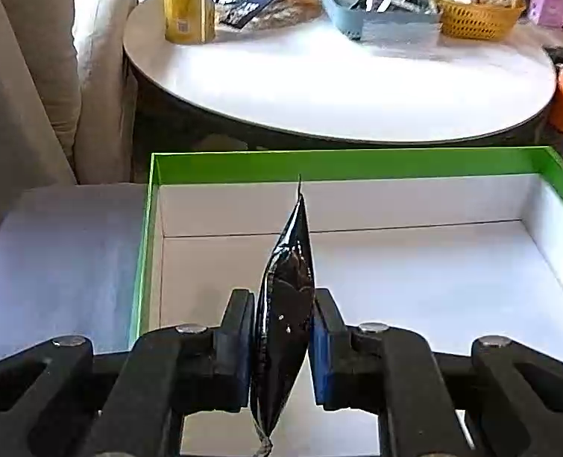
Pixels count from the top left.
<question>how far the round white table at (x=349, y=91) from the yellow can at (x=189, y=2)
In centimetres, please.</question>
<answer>28.8 centimetres</answer>
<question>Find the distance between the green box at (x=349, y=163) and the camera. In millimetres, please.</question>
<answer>350 millimetres</answer>
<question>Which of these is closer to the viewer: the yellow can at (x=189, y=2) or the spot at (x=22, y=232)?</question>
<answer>the spot at (x=22, y=232)</answer>
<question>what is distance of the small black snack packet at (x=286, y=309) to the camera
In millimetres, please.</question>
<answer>126 millimetres</answer>
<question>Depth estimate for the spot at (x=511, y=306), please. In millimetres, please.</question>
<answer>344 millimetres</answer>
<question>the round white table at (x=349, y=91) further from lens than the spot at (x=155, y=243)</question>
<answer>yes</answer>
